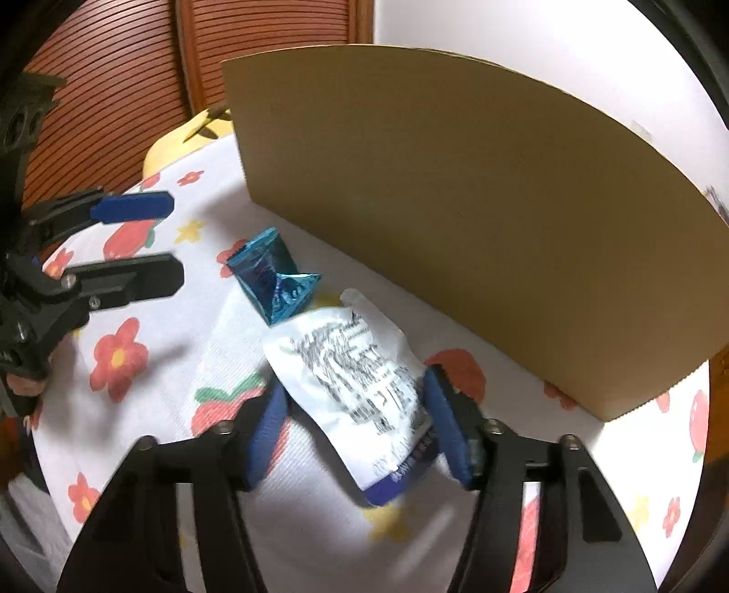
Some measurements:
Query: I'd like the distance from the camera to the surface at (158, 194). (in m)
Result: 0.14
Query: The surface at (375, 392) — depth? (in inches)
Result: 4
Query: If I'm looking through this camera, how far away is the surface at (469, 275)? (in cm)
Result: 12
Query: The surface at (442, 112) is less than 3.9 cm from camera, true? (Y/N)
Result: N
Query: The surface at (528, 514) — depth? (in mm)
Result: 82
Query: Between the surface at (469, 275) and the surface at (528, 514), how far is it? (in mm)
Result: 117
